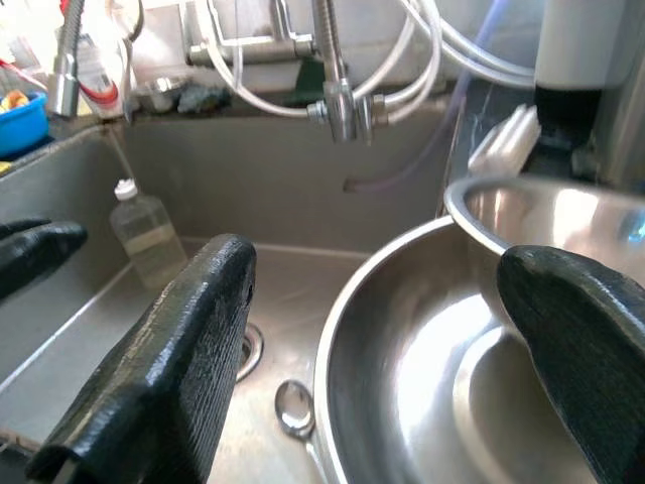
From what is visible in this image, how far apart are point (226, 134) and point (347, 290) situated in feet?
1.387

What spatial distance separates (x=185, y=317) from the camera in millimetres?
63

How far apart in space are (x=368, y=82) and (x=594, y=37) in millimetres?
216

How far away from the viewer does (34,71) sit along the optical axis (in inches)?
22.97

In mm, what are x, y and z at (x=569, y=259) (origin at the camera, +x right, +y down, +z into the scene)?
(49, 5, 79)

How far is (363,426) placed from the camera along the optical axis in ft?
0.489

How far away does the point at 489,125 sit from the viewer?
33.5cm

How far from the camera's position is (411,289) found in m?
0.188

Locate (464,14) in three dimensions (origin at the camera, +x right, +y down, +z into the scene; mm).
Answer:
(140, -212, 385)

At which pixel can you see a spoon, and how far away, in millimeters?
[294, 404], 406 millimeters

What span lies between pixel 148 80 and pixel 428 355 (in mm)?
578

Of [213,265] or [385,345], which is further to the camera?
[385,345]

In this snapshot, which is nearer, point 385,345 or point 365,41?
point 385,345

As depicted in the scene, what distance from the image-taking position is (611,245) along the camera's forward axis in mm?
174

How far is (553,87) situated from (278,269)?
1.344 ft

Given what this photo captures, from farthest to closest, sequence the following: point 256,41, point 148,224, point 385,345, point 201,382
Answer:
point 148,224
point 256,41
point 385,345
point 201,382

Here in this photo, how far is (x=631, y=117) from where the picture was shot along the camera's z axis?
0.706 feet

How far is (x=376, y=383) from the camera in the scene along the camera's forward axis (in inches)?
6.50
